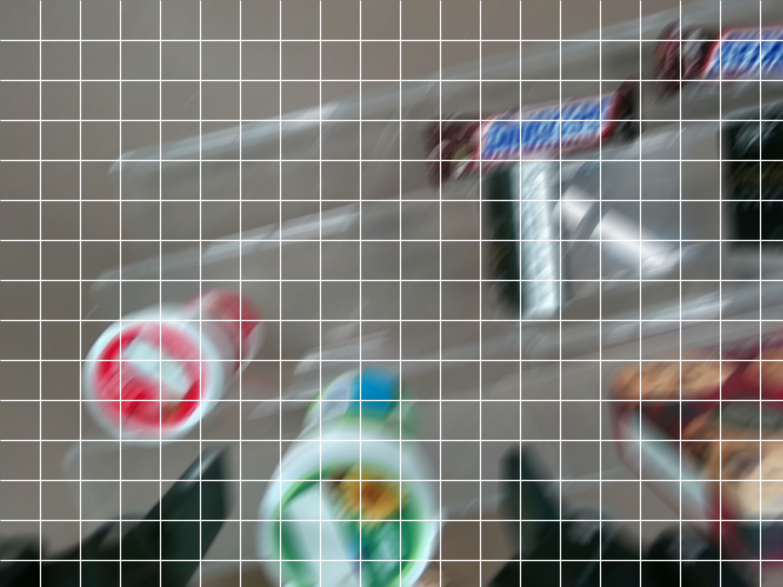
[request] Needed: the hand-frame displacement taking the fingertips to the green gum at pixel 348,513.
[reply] left: 5mm, down: 10mm, back: 17mm
